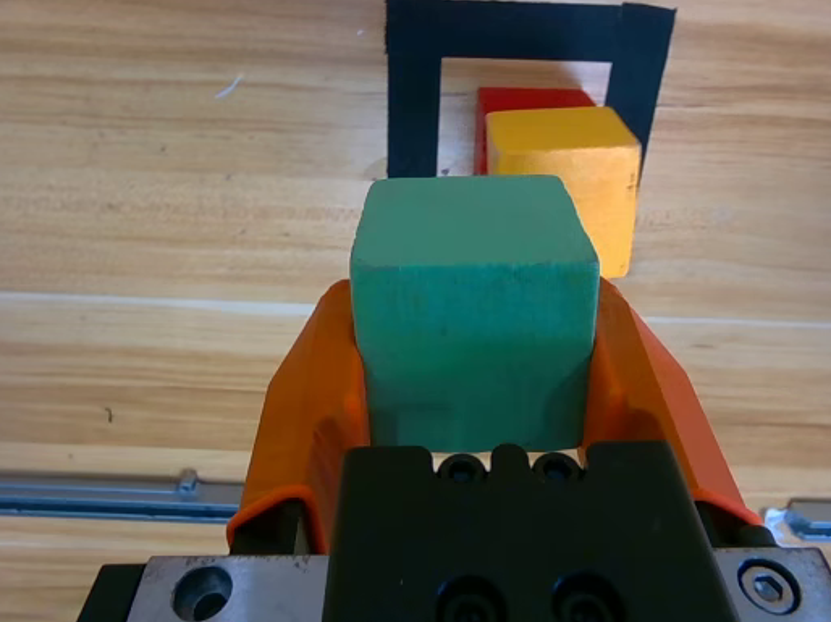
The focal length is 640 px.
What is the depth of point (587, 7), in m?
0.223
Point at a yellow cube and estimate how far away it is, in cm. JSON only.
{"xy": [584, 146], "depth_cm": 16.7}
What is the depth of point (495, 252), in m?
0.106
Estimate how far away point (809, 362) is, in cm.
29.8
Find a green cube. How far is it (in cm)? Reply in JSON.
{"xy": [477, 273], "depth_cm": 10.4}
